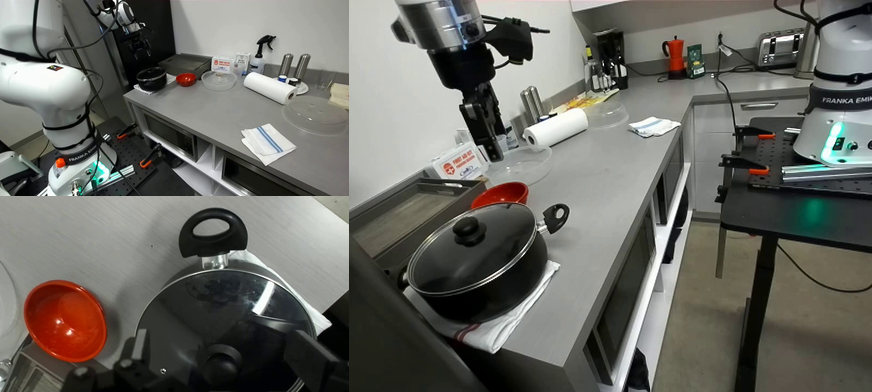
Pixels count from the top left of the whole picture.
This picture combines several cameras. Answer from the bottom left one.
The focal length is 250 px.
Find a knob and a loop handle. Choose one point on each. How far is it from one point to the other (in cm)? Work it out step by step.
Knob: pixel (221, 364), depth ~ 30.5 cm
Loop handle: pixel (212, 246), depth ~ 30.2 cm
Offset across the image ~ 14.4 cm
Depth offset = 30.5 - 30.2 = 0.3 cm
Straight-line distance = sqrt(offset across the image**2 + depth offset**2) = sqrt(14.4**2 + 0.3**2) = 14.4 cm
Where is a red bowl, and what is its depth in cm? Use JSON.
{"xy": [65, 320], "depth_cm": 50.9}
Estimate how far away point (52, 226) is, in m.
0.45
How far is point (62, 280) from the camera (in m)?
0.42
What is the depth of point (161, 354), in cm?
35.6
